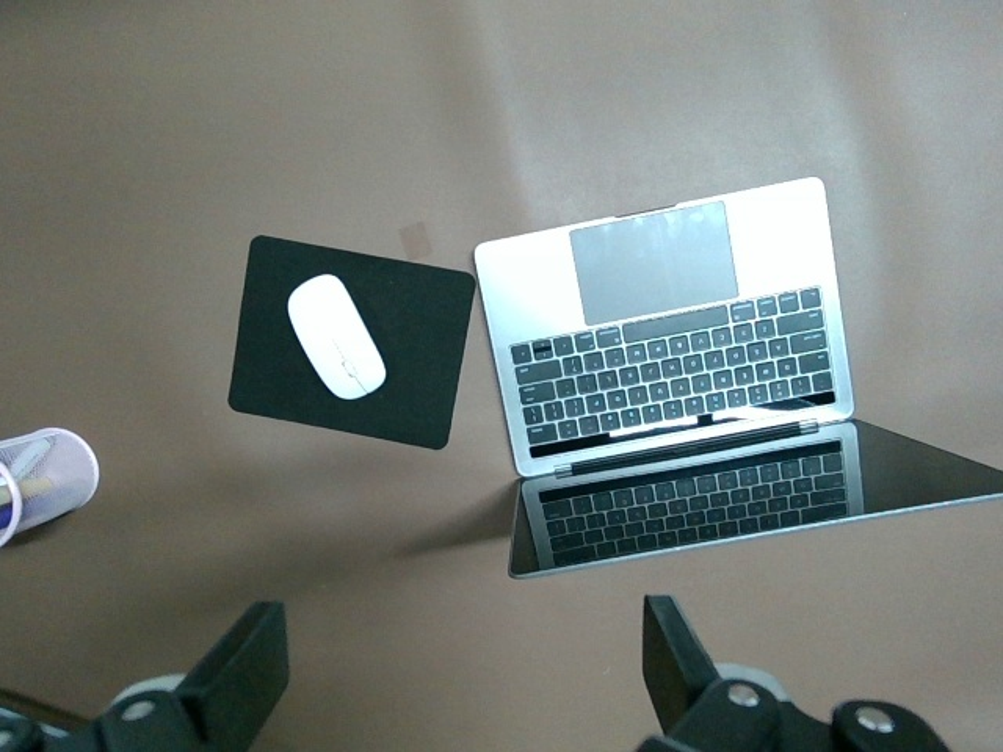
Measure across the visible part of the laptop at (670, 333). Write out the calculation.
Actual size ≈ 30.3 cm
Edge pixels: (497, 368), (839, 300)
Size in the image = √((839 - 497)² + (368 - 300)²) = 349 px
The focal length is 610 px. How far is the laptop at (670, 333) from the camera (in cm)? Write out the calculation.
Depth = focal length · actual size / size in the image = 610 · 30.3 / 349 = 53.0 cm
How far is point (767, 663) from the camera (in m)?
0.562
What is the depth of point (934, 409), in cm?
53.2
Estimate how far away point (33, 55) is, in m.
0.530
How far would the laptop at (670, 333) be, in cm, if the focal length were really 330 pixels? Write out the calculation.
Depth = focal length · actual size / size in the image = 330 · 30.3 / 349 = 28.7 cm
